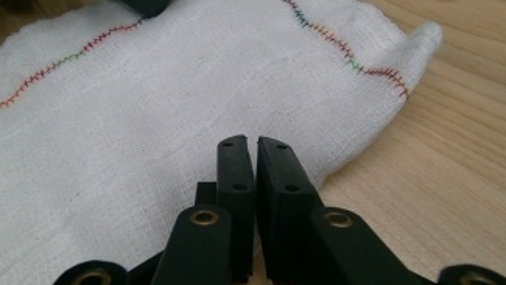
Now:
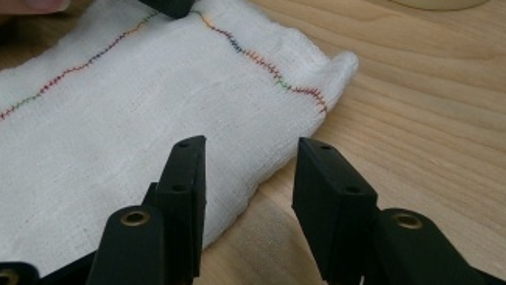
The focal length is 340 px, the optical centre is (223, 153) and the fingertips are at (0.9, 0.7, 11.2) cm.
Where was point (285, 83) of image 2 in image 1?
[356, 63]
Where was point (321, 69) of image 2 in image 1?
[398, 47]
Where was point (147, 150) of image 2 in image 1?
[208, 128]
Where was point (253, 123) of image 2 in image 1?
[321, 108]
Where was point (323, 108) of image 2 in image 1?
[402, 90]
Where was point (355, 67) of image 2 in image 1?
[439, 39]
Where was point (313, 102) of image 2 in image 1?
[390, 84]
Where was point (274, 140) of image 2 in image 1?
[347, 129]
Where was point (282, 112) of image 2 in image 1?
[353, 97]
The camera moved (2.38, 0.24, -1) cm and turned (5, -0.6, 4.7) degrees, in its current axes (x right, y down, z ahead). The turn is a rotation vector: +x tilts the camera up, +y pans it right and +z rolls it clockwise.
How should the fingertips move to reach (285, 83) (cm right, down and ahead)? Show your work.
Same point in image 1: (356, 63)
Lens distortion: small
With the camera's turn undone = (356, 63) rotated by (-5, 0.6, -4.7) degrees = (351, 83)
Disparity in x = 351 - 285 = 66 px
Pixels from centre = 351 - 223 = 128 px
Depth = (focal length × move right - pixels from centre × move ahead) / disparity = (340 × 2.38 - 128 × (-1)) / 66 = (809.2 - (-128)) / 66 = 937.2 / 66 = 14.2 cm
Right of the camera = (x - centre x) × depth / focal length = (285 - 223) × 14.2 / 340 = 2.6 cm
Down from the camera = (y - centre y) × depth / focal length = (83 - 153) × 14.2 / 340 = -2.9 cm
Offset = (right, down, depth) - fingertips = (2.6, -2.9, 14.2) - (0.9, 0.7, 11.2) = (1.7, -3.6, 3.0) cm
Between the fingers? no
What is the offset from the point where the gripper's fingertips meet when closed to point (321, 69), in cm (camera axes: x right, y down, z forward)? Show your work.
Same point in image 1: (398, 47)
Lens distortion: small
With the camera's turn undone = (398, 47) rotated by (-5, 0.6, -4.7) degrees = (390, 65)
Disparity in x = 390 - 321 = 69 px
Pixels from centre = 390 - 223 = 167 px
Depth = (focal length × move right - pixels from centre × move ahead) / disparity = (340 × 2.38 - 167 × (-1)) / 69 = (809.2 - (-167)) / 69 = 976.2 / 69 = 14.1 cm
Right of the camera = (x - centre x) × depth / focal length = (321 - 223) × 14.1 / 340 = 4.1 cm
Down from the camera = (y - centre y) × depth / focal length = (69 - 153) × 14.1 / 340 = -3.5 cm
Offset = (right, down, depth) - fingertips = (4.1, -3.5, 14.1) - (0.9, 0.7, 11.2) = (3.2, -4.2, 2.9) cm
Between the fingers? no
